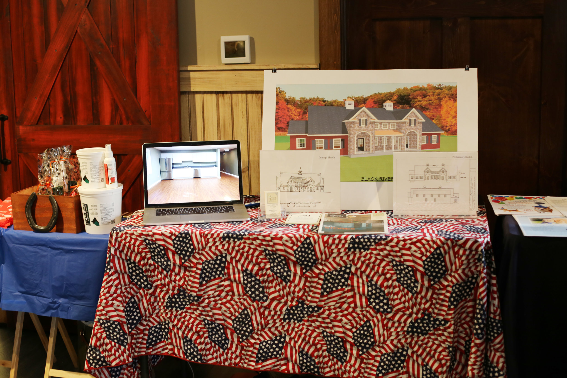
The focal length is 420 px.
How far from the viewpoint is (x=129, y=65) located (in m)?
2.17

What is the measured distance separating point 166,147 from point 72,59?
85 cm

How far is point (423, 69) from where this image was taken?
1817 millimetres

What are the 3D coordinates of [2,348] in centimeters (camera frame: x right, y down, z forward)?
(-159, 91, 237)

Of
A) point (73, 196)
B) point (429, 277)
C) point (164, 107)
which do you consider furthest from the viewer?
point (164, 107)

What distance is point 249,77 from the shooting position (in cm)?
213

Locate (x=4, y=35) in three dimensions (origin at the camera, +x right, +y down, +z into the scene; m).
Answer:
(-1.51, -0.83, 2.26)

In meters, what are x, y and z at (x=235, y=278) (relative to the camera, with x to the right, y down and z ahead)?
(-0.18, 0.34, 1.57)

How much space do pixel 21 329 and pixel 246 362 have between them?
46.9 inches

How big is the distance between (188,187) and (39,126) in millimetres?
1056

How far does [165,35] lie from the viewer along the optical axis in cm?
209

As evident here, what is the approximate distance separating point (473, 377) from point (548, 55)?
1545mm

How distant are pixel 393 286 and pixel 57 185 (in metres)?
1.49

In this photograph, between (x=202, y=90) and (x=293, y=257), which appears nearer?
(x=293, y=257)

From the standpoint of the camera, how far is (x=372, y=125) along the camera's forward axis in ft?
6.03

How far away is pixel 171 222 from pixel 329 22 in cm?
122

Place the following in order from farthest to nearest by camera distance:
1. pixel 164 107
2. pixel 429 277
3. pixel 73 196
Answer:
pixel 164 107, pixel 73 196, pixel 429 277

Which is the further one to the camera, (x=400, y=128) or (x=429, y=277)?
(x=400, y=128)

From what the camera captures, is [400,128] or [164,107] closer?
[400,128]

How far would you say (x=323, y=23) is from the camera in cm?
204

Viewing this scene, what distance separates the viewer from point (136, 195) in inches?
89.4

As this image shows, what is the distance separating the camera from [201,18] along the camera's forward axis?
84.7 inches

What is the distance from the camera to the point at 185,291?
159 cm
